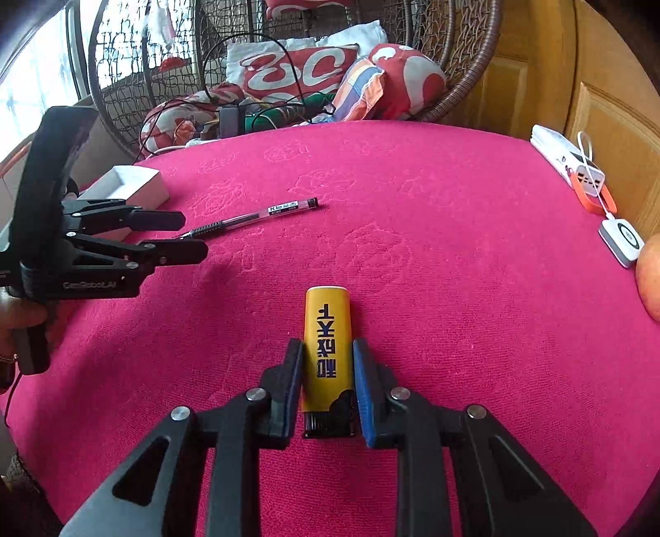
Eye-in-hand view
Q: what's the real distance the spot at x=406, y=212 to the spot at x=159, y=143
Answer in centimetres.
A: Approximately 54.2cm.
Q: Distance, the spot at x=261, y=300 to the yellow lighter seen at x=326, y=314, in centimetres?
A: That's roughly 5.2cm.
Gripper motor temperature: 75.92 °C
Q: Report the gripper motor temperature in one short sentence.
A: The gripper motor temperature is 75.92 °C.
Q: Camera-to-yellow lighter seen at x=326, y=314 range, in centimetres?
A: Roughly 12.3cm.
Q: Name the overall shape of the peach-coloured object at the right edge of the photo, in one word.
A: Round
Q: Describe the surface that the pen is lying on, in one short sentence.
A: The pen is lying on a bright pink cloth with a faint floral pattern.
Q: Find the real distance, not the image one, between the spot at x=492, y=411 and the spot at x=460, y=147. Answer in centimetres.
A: Around 30.2cm, point to point.
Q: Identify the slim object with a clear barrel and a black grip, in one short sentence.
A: It is a pen.
